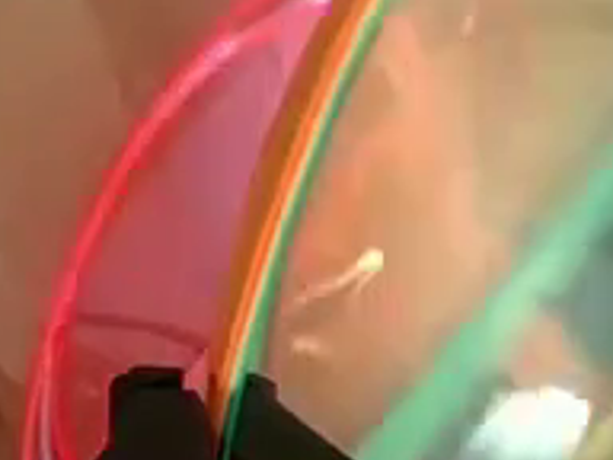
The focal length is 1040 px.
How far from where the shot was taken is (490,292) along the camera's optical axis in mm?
206

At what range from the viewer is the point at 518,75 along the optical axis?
0.628ft

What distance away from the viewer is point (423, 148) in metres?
0.178

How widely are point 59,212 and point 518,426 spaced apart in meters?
0.107

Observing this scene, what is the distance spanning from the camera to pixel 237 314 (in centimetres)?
10.2

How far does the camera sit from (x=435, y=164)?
18.2 cm

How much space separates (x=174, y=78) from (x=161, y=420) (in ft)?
0.331

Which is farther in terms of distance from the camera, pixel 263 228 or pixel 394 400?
pixel 394 400

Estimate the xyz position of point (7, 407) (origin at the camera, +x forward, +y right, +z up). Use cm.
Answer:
(18.1, -5.4, -3.2)

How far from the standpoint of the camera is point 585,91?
20.8 cm

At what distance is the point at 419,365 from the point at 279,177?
9.6 centimetres

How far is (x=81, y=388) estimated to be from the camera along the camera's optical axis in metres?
0.186

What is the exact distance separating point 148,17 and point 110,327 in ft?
0.185

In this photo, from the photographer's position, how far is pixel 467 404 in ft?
0.679

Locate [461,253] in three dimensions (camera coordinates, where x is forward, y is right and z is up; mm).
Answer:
(195, 27, -4)

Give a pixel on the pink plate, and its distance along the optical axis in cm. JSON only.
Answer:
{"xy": [126, 285], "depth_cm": 18.9}
